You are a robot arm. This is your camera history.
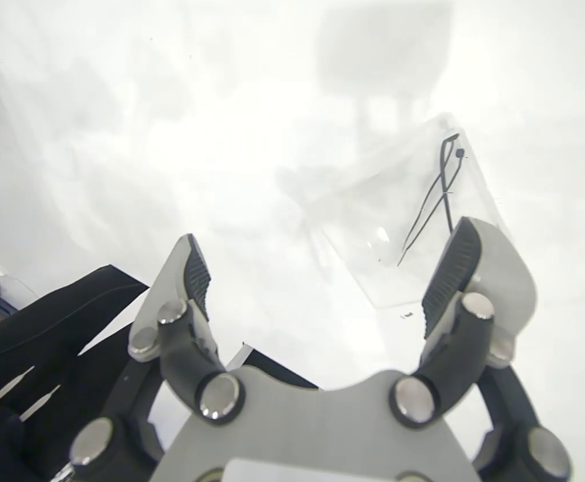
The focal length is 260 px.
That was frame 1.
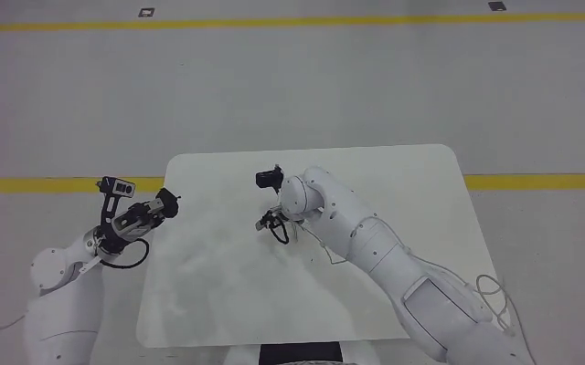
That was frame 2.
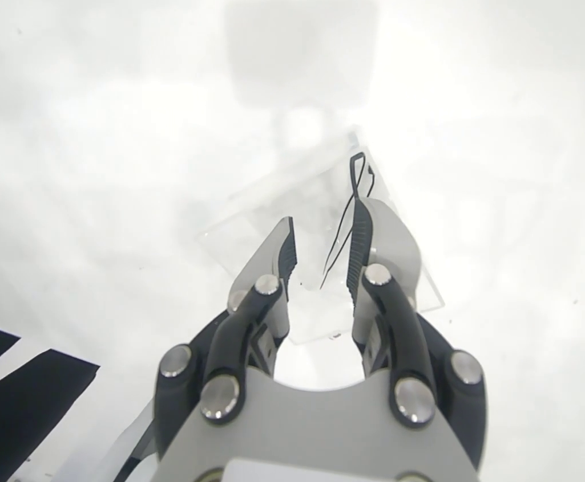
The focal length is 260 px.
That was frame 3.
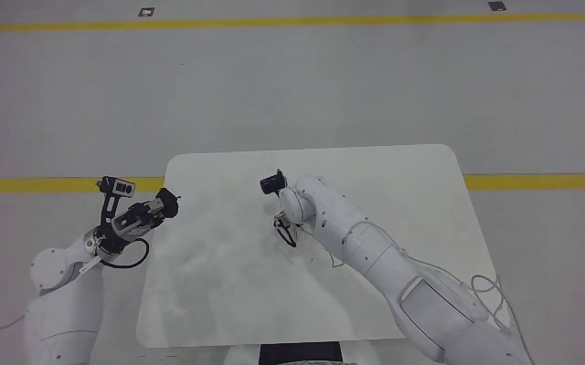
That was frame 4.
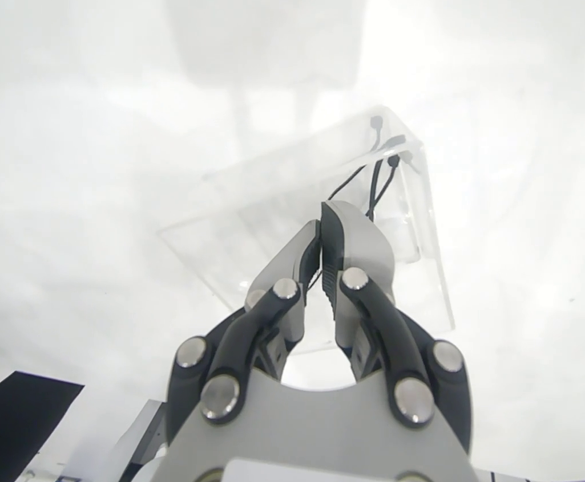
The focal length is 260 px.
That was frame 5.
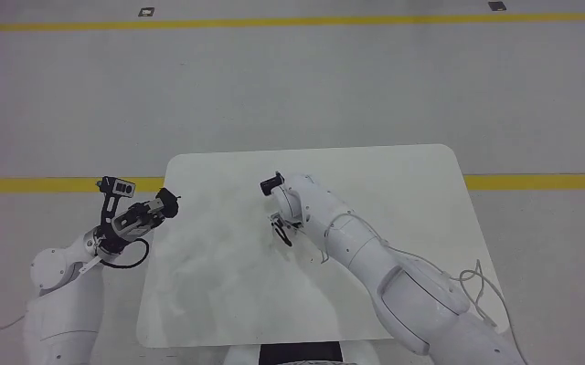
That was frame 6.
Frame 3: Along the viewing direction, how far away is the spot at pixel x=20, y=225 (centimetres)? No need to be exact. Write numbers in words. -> Twenty-one centimetres.
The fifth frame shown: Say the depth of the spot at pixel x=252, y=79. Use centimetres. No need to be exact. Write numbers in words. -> Ten centimetres.
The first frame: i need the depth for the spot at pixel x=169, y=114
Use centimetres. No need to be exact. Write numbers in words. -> Twenty-one centimetres.
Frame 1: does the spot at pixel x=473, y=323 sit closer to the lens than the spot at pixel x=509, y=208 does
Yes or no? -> Yes.
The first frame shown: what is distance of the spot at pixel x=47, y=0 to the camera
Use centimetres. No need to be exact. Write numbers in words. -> Nineteen centimetres.
